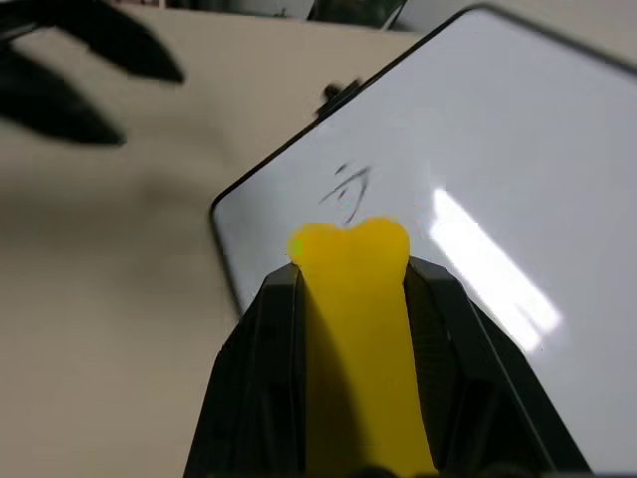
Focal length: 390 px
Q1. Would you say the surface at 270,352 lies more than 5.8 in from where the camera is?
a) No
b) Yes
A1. a)

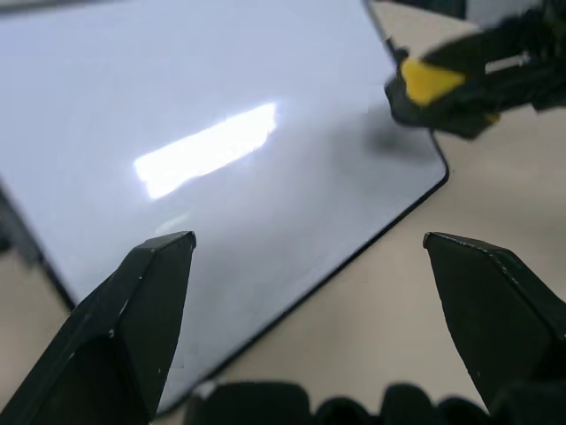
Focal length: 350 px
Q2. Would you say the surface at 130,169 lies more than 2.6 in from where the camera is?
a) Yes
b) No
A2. a)

